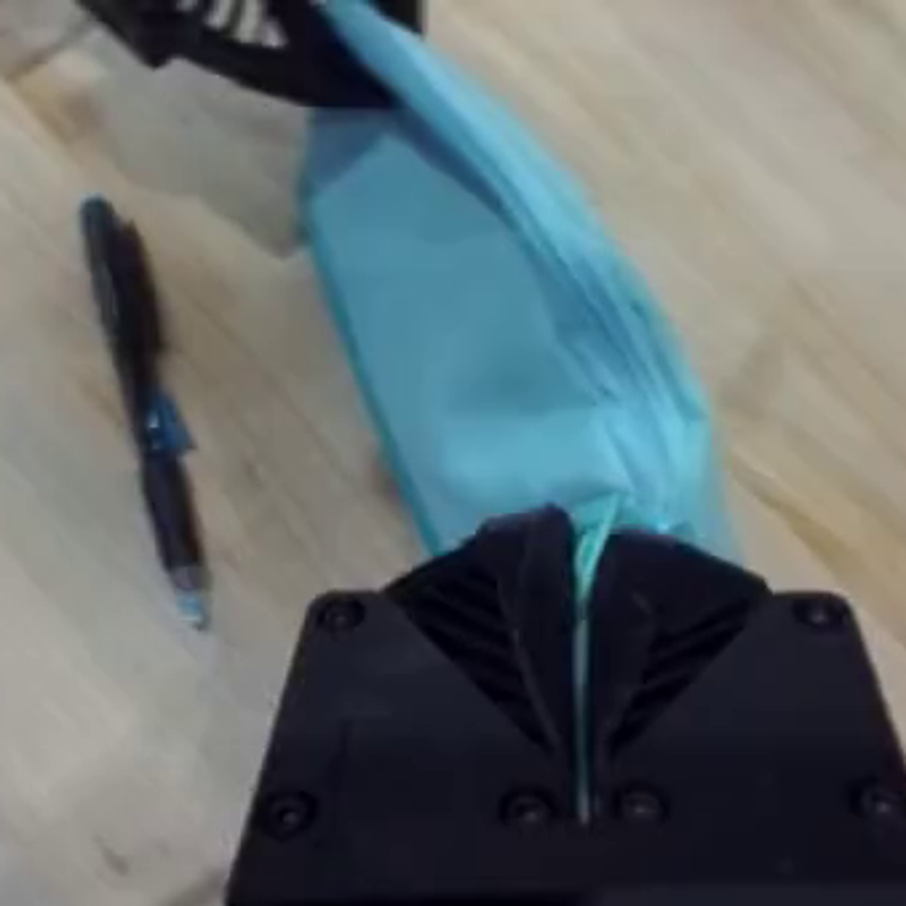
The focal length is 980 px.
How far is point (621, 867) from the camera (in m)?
0.100
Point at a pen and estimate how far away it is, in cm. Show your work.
Position in the image: (124, 292)
Edge pixels: (101, 199), (205, 622)
Span in pixels = √((205 - 101)² + (622 - 199)²) = 436 px
Real span ≈ 14.1 cm
Depth = focal length × real span / span in pixels = 980 × 14.1 / 436 = 31.7 cm
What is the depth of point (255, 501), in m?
0.302
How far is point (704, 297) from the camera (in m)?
0.336
